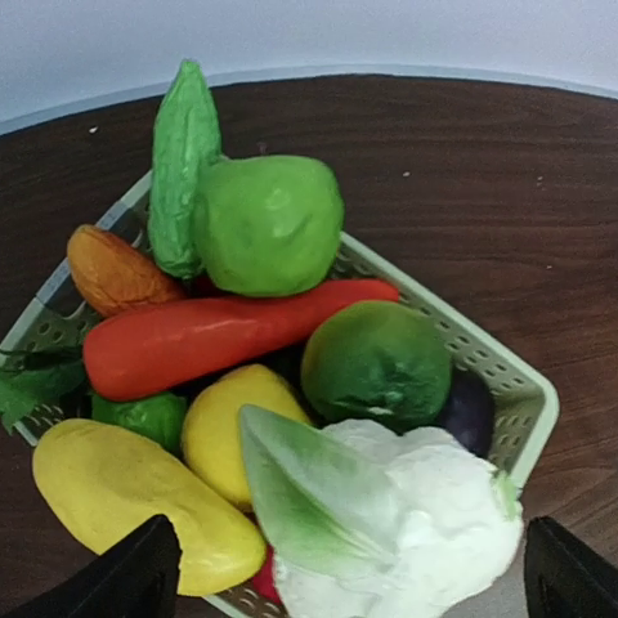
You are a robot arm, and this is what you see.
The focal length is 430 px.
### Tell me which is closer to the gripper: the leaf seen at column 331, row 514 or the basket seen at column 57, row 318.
The leaf

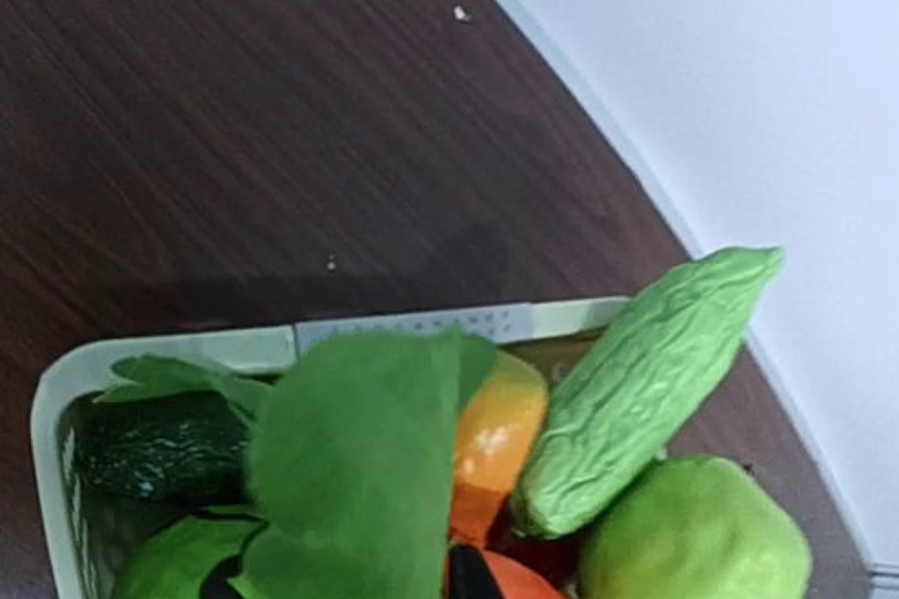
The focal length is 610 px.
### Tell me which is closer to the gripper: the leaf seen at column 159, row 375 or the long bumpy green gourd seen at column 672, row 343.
The leaf

